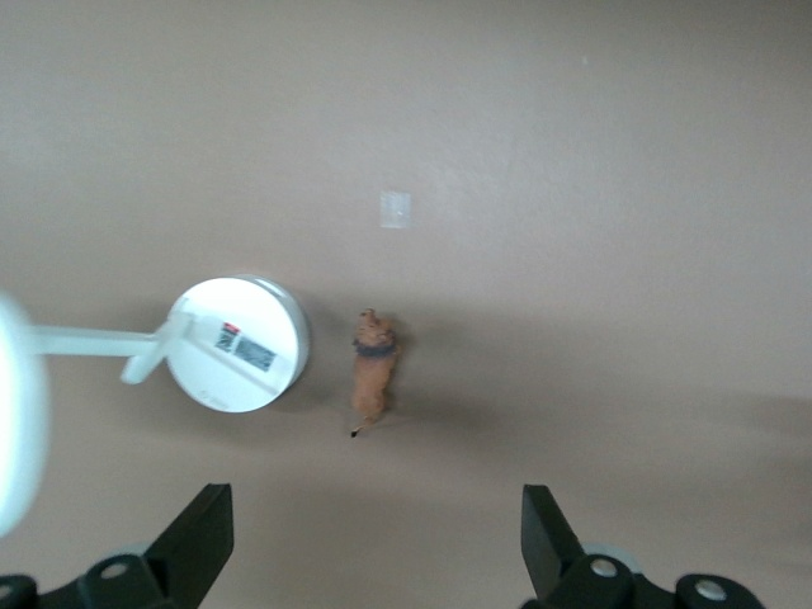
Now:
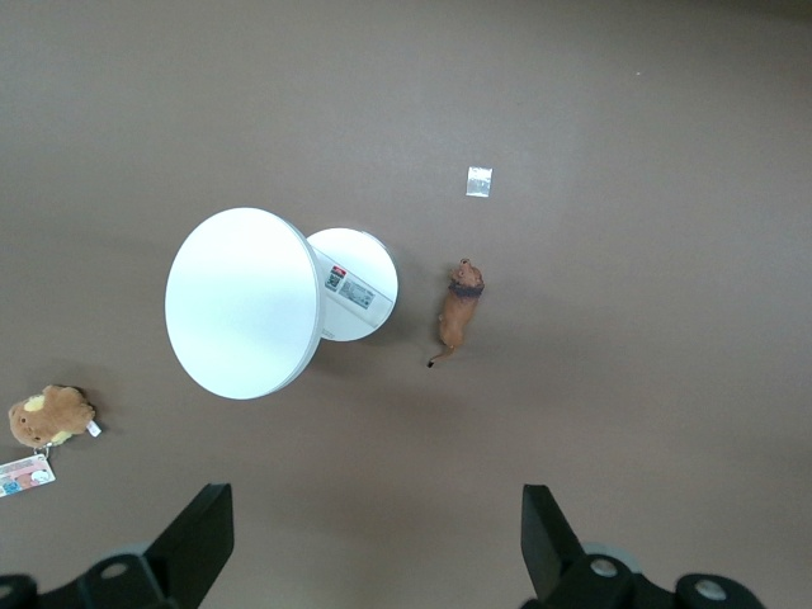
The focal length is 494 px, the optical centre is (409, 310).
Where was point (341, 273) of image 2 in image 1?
[234, 330]
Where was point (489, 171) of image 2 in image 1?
[406, 197]
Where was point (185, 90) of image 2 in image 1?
[48, 127]
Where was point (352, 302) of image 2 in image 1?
[248, 365]
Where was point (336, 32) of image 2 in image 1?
[211, 44]
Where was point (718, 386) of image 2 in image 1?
[724, 449]
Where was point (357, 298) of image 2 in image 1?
[255, 360]
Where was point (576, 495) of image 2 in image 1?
hidden
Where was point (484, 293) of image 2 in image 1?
[407, 346]
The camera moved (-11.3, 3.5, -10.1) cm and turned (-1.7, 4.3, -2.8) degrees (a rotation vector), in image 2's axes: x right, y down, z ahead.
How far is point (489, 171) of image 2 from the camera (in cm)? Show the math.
Match in image 1: (406, 197)
Lens distortion: small
With the camera's turn undone = (406, 197) rotated by (1.7, -4.3, 2.8) degrees = (375, 180)
Disparity in x = 375 − 489 = -114 px
Pixels from centre = 375 − 409 = -34 px
Depth = (focal length × move right − pixels from centre × move ahead) / disparity = (494 × (-11.3) − (-34) × (-10.1)) / (-114) = (-5582.2 − 343.4) / (-114) = -5925.6 / (-114) = 52.0 cm
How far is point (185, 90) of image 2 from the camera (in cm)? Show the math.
Match in image 1: (48, 127)
Lens distortion: small
With the camera's turn undone = (48, 127) rotated by (1.7, -4.3, 2.8) degrees = (-7, 79)
Disparity in x = -7 − 185 = -192 px
Pixels from centre = -7 − 409 = -416 px
Depth = (focal length × move right − pixels from centre × move ahead) / disparity = (494 × (-11.3) − (-416) × (-10.1)) / (-192) = (-5582.2 − 4201.6) / (-192) = -9783.8 / (-192) = 51.0 cm
